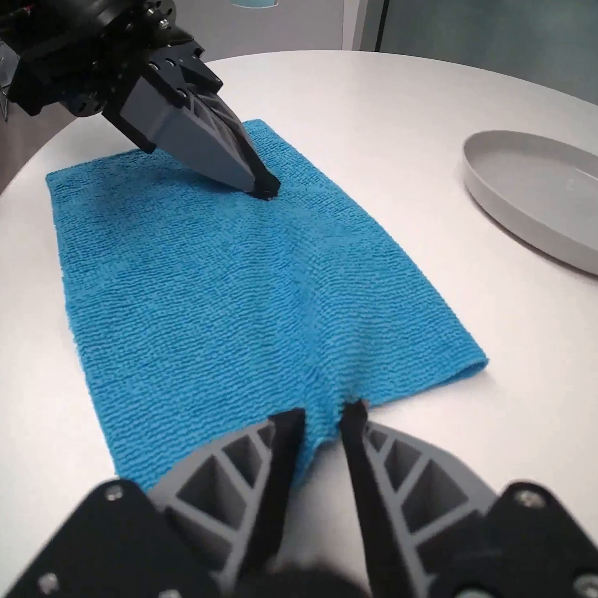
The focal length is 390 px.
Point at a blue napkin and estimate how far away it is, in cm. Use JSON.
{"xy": [221, 310], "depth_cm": 15.7}
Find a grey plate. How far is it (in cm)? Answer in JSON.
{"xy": [587, 212], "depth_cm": 27.2}
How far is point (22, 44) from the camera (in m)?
0.147
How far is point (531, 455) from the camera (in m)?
0.132
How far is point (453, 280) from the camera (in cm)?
19.7
